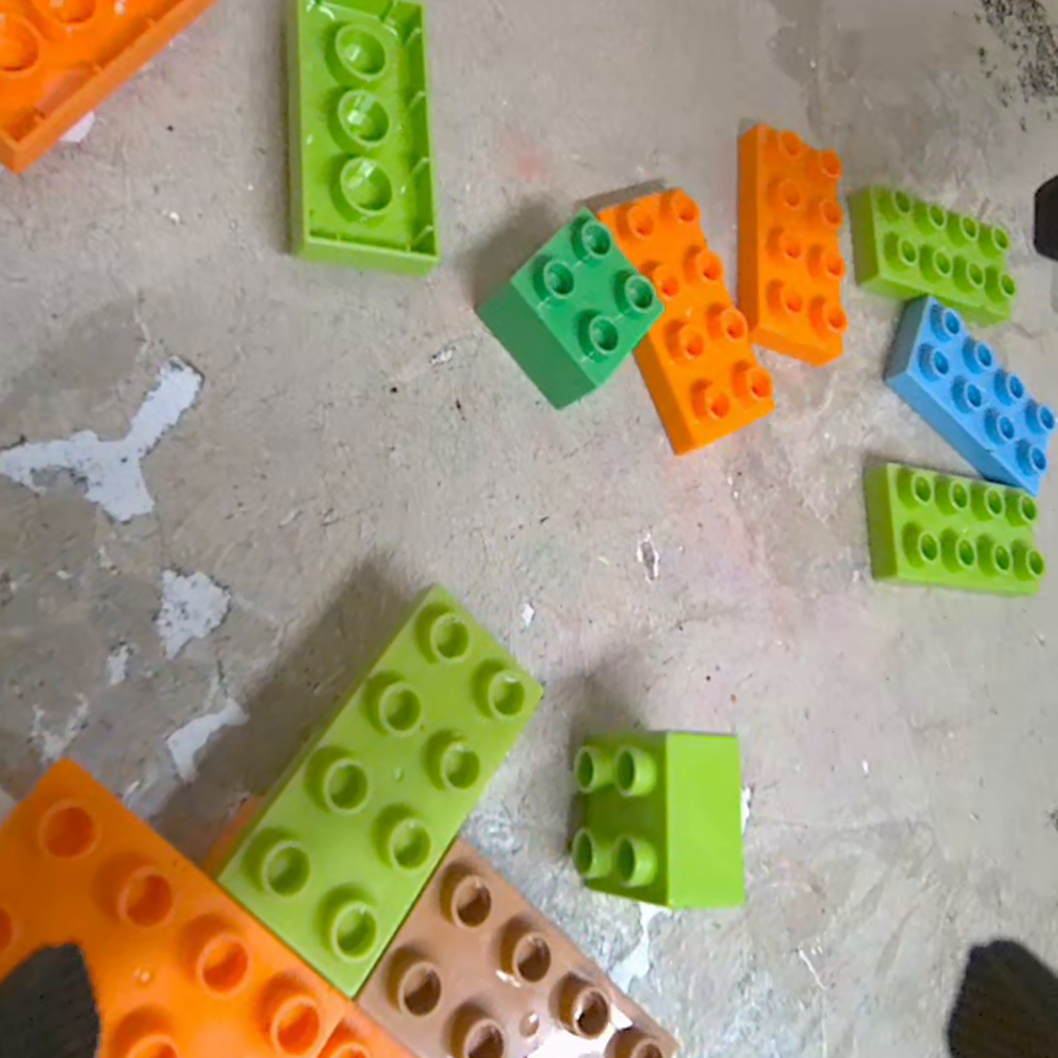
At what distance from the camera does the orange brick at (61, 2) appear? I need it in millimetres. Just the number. 192
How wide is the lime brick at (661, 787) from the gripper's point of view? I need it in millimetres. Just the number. 36
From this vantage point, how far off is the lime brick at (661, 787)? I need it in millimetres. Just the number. 199
